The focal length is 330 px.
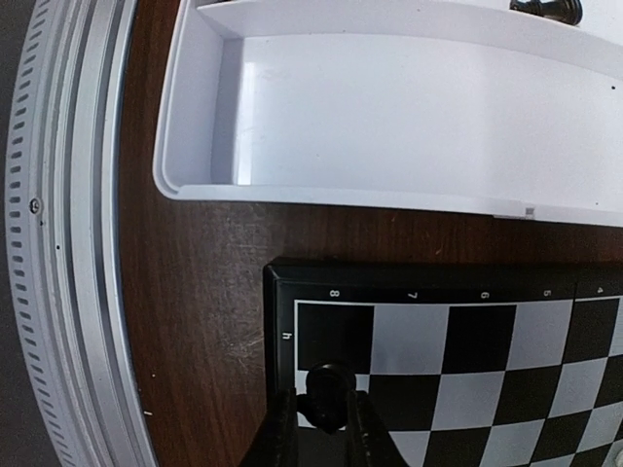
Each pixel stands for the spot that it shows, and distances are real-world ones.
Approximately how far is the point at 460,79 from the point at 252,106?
9.8 centimetres

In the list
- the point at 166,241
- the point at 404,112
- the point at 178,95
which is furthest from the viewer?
the point at 166,241

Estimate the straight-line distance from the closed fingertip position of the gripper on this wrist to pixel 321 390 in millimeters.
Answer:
6

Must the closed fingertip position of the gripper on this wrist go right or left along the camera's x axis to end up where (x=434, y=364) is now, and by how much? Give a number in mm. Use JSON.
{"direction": "right", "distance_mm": 49}

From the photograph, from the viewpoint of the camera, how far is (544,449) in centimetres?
12.1

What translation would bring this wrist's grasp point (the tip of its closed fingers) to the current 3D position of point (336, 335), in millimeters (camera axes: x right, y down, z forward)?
(7, -11, 41)

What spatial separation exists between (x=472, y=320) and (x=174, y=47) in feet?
0.542

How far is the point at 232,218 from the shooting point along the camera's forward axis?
0.153 m

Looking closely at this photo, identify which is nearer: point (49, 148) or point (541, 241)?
point (541, 241)

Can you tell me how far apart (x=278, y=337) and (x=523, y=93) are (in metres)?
0.159

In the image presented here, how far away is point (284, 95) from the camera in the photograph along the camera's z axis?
5.62 inches

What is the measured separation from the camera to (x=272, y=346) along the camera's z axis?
138 millimetres

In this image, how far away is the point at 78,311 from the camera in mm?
172

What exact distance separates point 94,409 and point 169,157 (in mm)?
198

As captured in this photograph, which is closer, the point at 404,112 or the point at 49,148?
the point at 404,112

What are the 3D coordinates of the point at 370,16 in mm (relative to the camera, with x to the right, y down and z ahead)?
(23, -91, 118)

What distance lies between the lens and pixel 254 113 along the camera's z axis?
0.476 ft

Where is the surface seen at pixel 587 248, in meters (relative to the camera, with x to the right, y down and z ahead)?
(0.138, 0.009, 0.128)

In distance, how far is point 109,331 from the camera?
0.557 feet

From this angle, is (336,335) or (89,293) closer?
(336,335)

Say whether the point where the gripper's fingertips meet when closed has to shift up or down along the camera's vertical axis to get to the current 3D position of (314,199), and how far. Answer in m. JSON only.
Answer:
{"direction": "up", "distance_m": 0.064}

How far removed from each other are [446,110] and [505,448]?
170 millimetres

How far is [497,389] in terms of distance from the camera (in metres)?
0.124

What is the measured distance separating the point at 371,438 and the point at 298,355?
7.4 cm

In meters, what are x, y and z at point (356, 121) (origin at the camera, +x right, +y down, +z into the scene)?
(0.018, -0.048, 0.139)

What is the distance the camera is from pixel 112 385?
17.3 cm

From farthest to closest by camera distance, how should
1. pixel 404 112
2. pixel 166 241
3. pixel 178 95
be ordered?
pixel 166 241 > pixel 404 112 > pixel 178 95
